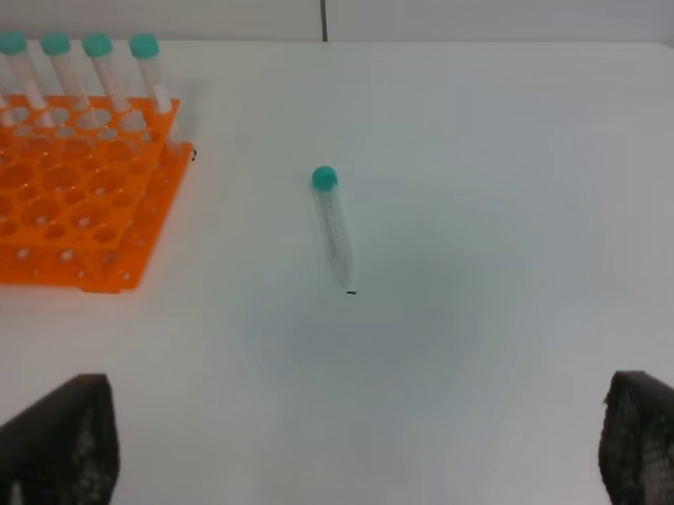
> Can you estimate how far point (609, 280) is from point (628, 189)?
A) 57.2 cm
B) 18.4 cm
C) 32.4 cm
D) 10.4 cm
D
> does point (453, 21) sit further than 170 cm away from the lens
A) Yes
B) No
B
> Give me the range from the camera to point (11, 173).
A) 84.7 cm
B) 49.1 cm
B
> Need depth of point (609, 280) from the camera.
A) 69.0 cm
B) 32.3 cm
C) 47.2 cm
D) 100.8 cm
C
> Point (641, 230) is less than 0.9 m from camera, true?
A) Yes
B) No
A
